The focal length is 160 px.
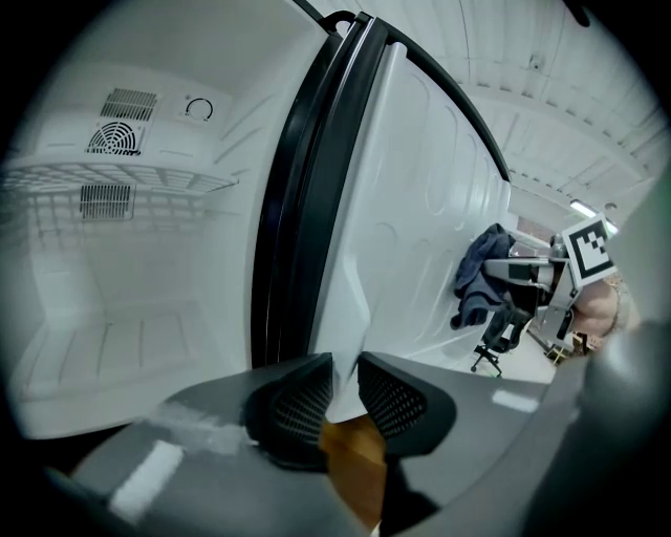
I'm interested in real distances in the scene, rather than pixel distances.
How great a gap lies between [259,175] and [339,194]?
0.225ft

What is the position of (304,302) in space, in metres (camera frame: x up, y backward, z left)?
(-0.025, -0.128, 0.031)

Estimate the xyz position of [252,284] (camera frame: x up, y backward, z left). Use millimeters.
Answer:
(-11, -136, 83)

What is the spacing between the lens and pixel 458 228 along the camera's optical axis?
7.37 inches

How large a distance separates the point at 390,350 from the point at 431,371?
0.512 ft

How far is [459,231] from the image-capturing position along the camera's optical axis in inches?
7.51

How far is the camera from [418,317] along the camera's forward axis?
210mm

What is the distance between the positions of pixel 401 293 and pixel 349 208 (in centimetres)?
11.7

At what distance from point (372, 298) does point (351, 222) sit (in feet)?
0.280

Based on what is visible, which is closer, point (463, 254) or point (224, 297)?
point (224, 297)

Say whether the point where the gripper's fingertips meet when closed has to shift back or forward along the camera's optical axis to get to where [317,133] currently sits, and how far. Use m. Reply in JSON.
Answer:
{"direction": "back", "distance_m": 0.021}

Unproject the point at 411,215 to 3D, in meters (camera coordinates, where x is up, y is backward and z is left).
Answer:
(0.057, -0.146, -0.070)

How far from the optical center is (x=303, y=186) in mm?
100

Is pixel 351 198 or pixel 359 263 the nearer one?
pixel 351 198

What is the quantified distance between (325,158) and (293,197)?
0.116 ft

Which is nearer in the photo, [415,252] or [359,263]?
[359,263]

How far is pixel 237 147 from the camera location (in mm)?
123

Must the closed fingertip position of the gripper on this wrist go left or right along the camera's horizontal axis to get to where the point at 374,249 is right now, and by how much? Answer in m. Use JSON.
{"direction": "right", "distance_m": 0.022}

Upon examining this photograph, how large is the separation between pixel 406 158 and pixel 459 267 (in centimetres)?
18.7

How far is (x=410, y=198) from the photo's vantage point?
139 mm

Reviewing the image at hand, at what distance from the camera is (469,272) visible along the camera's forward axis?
0.206 m

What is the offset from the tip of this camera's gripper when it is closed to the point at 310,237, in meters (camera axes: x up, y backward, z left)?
(0.079, -0.002, 0.030)

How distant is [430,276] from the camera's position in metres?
0.190

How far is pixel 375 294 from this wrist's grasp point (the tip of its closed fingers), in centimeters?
6.5

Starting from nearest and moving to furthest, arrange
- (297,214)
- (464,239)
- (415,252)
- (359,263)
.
1. (297,214)
2. (359,263)
3. (415,252)
4. (464,239)

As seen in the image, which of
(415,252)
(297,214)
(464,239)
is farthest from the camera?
(464,239)

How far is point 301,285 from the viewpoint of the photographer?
12.3 centimetres
